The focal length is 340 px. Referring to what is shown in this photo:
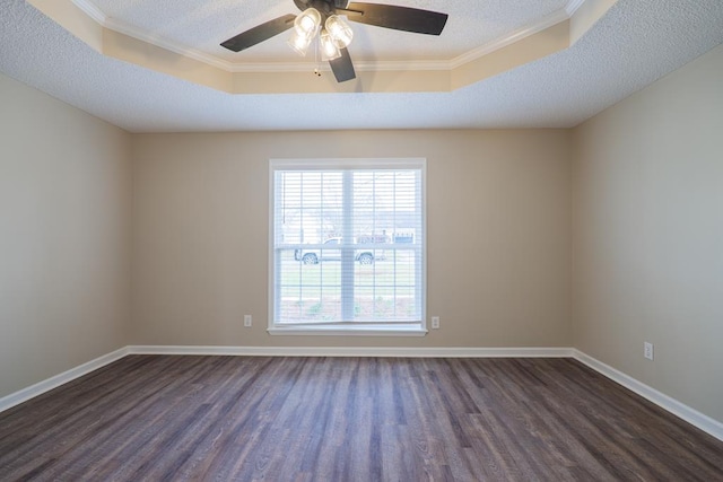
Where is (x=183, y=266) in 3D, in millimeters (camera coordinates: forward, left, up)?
(3740, 1973, -288)

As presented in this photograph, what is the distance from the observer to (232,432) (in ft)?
7.19

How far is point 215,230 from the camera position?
12.3ft

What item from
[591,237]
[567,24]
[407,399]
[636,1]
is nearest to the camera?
[636,1]

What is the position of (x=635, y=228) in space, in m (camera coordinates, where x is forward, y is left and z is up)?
(2.81, -2.28, 0.10)

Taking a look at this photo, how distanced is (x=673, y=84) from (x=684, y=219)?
3.22ft

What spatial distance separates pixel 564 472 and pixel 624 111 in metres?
2.86

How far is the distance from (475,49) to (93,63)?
273 cm

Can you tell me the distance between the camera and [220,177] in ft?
12.3

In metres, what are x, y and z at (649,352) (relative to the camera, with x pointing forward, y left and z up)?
(2.67, -2.28, -0.89)

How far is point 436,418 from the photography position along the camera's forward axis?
7.79ft

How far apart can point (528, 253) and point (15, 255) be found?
455 centimetres

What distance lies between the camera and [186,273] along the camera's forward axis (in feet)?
12.3

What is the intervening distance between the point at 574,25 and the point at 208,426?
354 centimetres

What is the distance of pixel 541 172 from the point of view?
3648 mm

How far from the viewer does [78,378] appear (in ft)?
9.98

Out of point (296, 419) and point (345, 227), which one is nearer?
point (296, 419)

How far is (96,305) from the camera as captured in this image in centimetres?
330

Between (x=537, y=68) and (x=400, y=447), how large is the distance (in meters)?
2.72

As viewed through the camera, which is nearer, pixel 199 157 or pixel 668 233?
pixel 668 233

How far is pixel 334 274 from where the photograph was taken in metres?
3.76

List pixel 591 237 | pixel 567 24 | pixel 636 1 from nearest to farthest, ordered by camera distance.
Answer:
pixel 636 1 → pixel 567 24 → pixel 591 237

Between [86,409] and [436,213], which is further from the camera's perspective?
[436,213]
